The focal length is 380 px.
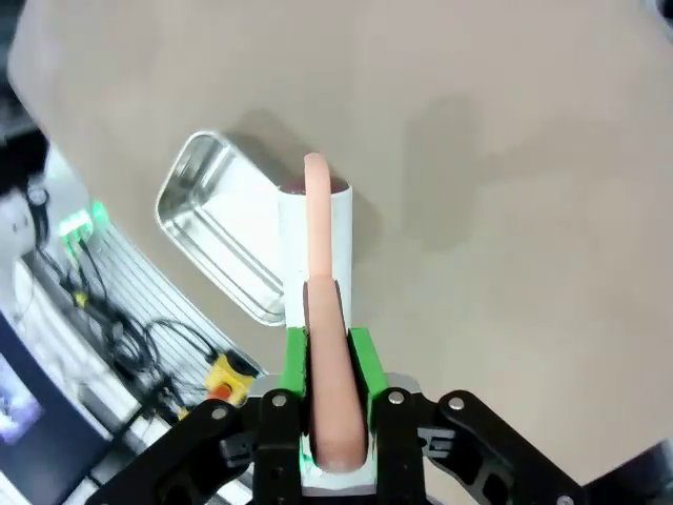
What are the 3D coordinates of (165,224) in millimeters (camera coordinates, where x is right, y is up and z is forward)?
(-180, 37, 371)

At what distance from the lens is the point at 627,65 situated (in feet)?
0.74

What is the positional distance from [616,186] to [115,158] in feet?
1.87

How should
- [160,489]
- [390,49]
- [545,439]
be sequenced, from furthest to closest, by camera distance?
[545,439]
[390,49]
[160,489]

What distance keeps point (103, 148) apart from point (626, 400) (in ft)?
2.43

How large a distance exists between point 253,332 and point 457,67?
37.6 cm

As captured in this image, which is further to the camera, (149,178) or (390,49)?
(149,178)

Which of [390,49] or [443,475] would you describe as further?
[443,475]

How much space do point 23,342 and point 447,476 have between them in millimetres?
1063

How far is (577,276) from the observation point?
0.32m

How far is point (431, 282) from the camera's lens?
0.37m

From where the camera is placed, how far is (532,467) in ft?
0.24

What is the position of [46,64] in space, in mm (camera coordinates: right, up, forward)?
(-449, 302, 406)

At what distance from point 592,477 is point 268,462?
0.57 m

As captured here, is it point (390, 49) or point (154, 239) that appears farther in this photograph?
point (154, 239)

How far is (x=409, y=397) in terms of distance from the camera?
104 millimetres

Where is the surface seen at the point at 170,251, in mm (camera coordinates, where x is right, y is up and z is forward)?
(-214, 10, 459)

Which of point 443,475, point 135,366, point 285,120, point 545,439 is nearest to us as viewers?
point 285,120

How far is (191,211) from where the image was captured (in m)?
0.41

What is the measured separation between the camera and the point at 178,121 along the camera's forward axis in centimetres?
38.1

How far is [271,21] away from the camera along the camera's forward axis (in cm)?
30.8

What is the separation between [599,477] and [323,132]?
1.941 ft

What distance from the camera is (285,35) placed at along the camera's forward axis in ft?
1.02
